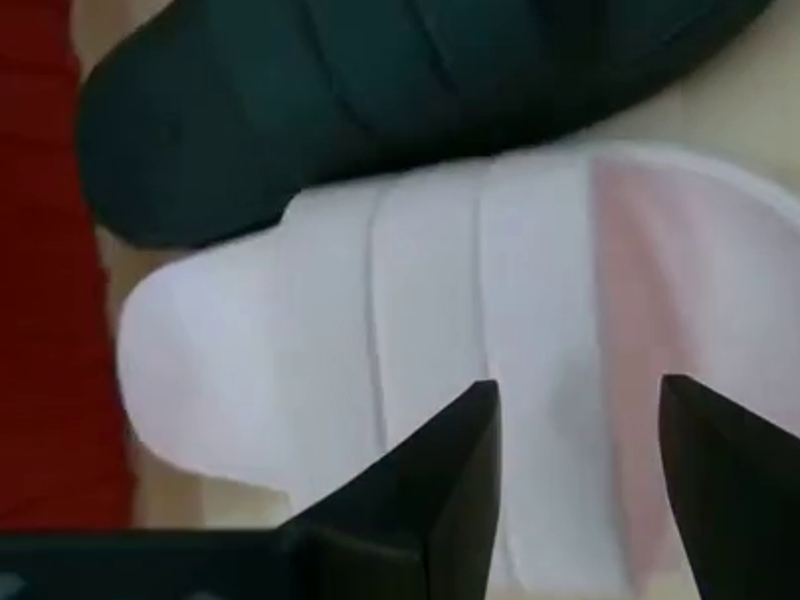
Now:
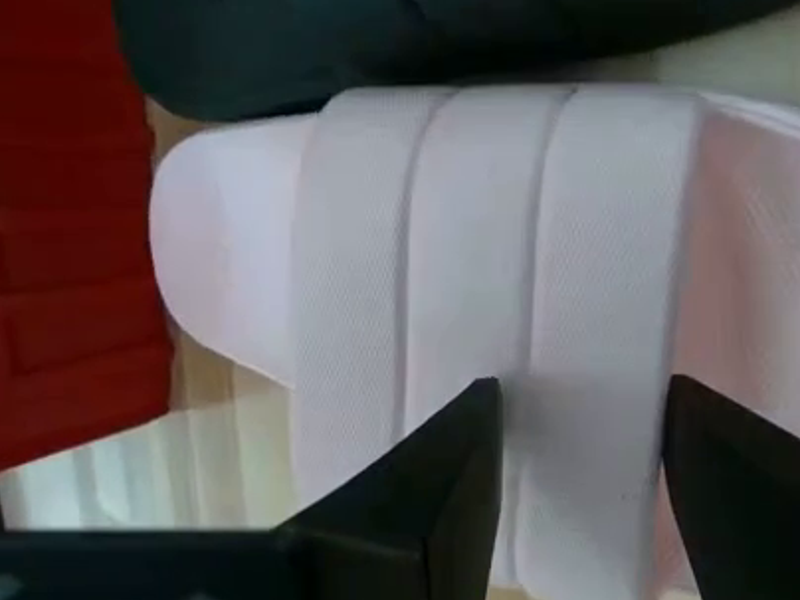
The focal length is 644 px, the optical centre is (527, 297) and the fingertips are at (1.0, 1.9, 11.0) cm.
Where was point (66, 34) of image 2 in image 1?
[25, 197]
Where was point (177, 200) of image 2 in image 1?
[143, 336]
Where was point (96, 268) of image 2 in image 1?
[54, 406]
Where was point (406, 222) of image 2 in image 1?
[371, 298]
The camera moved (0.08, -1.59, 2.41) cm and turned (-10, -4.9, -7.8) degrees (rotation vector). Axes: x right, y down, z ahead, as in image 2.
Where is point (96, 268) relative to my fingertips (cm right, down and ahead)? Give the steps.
In image 1: (54, 406)
Lens distortion: small
Without the rotation = (54, 406) rotated by (10, 4.9, 7.8) degrees = (134, 233)
Parallax in x = 134 - 96 = 38 px
Pixels from centre = 134 - 527 = -393 px
Depth = (focal length * move right - pixels from centre * move ahead) / parallax = (644 * 0.08 - (-393) * 2.41) / 38 = (51.52 - (-947.13)) / 38 = 998.65 / 38 = 26.3 cm
Right of the camera ~ -17.8 cm
Down from the camera ~ -1.2 cm
Offset = (right, down, depth) - fingertips = (-17.8, -1.2, 26.3) - (1.0, 1.9, 11.0) = (-18.8, -3.1, 15.3) cm
Would the fingertips close on that exact spot? no
